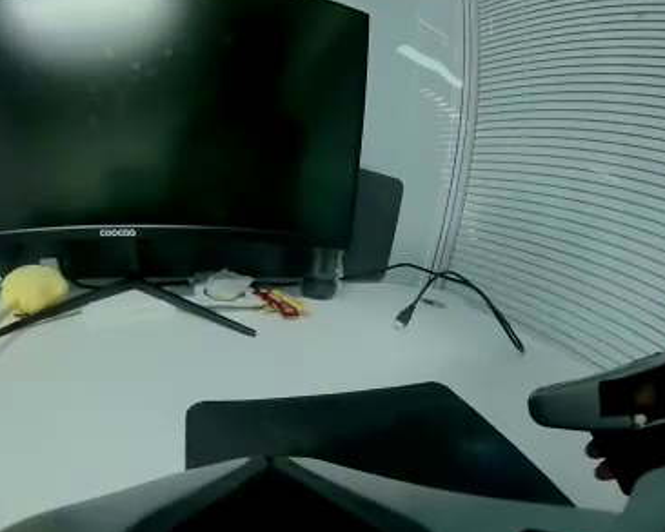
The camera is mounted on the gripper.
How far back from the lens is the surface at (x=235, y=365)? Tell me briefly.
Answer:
Close to 24.1 centimeters.
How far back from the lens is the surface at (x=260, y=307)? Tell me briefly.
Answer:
Close to 39.5 centimeters.
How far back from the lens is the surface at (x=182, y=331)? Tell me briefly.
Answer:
Close to 27.9 centimeters.
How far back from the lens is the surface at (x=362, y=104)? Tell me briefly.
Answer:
Close to 37.5 centimeters.
